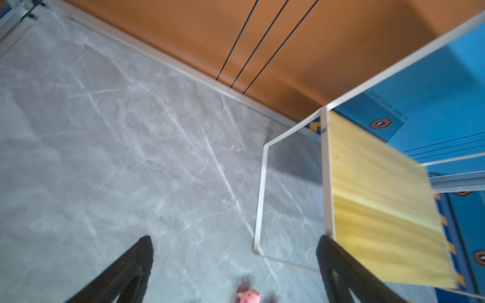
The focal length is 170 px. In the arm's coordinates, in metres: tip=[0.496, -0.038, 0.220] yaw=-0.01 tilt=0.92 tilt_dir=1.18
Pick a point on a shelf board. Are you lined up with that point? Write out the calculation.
Shelf board: pixel (380, 196)
Where the gripper would land if lowered vertically: (176, 228)
Offset right in the picture ~ 0.259 m
Offset up in the picture ~ 0.040 m
Picture right, in the arm's axes = (cos(yaw), sin(yaw)) = (cos(-0.01), sin(-0.01)) = (1.000, -0.010)
Picture up, in the arm's axes = (-sin(yaw), cos(yaw)) = (0.010, 1.000)
Move = offset right * picture right + offset up * picture up = 0.259 * (1.000, -0.010) + 0.040 * (0.010, 1.000) = (0.259, 0.037) m
Goal = tip + move = (0.496, -0.038) + (0.259, 0.037) = (0.755, -0.001) m
Distance to move = sqrt(0.259**2 + 0.037**2) = 0.262 m
Lined up (within 0.02 m)? 0.262 >= 0.02, so no
